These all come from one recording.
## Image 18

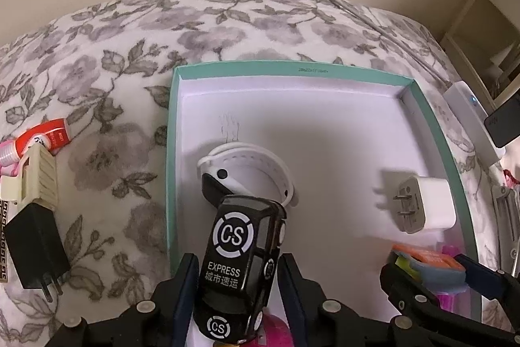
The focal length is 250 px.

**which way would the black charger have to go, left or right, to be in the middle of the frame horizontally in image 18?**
right

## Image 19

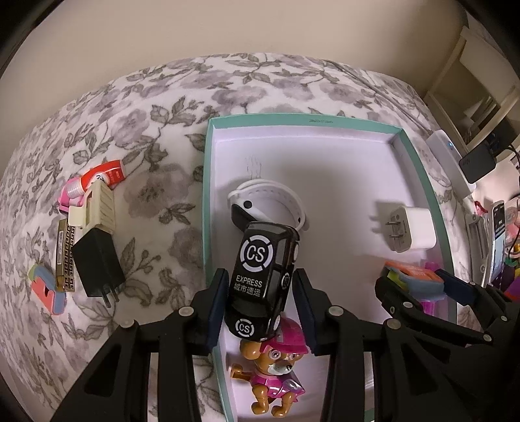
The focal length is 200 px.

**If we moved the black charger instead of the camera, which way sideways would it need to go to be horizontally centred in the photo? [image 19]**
right

